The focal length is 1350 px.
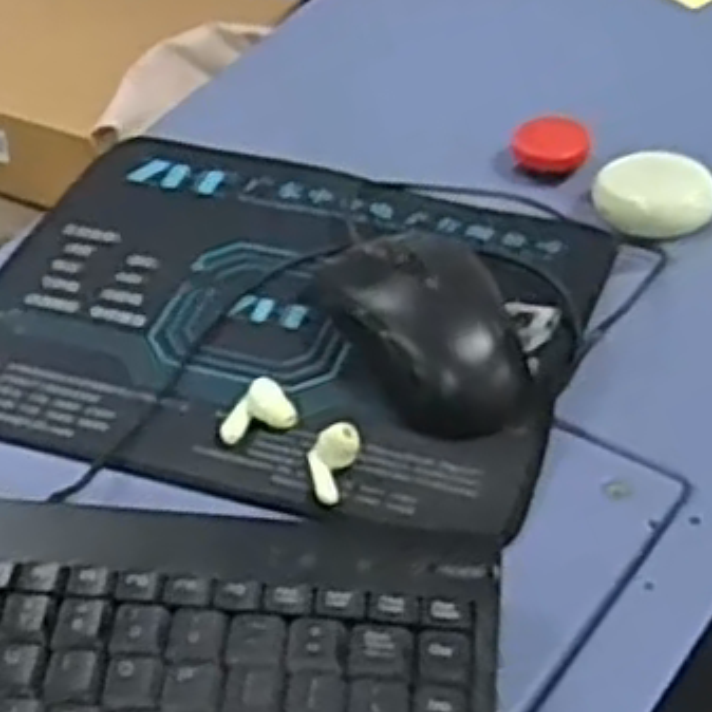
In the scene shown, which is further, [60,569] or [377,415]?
[377,415]

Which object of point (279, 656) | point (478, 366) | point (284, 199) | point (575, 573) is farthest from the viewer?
point (284, 199)

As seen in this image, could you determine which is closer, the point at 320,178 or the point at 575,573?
the point at 575,573

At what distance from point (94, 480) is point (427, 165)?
29.6cm

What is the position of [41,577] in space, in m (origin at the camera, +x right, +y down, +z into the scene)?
(-0.104, 0.073, 0.439)

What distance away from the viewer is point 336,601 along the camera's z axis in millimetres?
430

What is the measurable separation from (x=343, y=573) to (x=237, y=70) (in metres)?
0.44

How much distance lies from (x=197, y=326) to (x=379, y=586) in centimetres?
17.7

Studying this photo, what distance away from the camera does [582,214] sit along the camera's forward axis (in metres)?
0.66

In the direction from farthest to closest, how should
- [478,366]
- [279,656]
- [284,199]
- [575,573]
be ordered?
[284,199] → [478,366] → [575,573] → [279,656]

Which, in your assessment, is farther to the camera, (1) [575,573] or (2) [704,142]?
(2) [704,142]

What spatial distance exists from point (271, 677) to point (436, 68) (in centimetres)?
44.3

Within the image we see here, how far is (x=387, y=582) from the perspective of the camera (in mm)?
437

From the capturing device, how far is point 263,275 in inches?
23.13

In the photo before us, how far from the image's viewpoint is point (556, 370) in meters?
0.52

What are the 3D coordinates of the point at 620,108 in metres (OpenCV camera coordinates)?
(0.133, -0.126, 0.707)

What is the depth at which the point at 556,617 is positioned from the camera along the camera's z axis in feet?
1.50

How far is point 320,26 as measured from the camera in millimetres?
813

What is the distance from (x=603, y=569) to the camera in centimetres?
47.1

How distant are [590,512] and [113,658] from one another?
6.96 inches

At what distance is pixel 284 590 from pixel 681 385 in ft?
0.63

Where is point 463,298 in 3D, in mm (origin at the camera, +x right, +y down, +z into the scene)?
(41, -22, 526)

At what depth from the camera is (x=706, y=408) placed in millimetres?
527
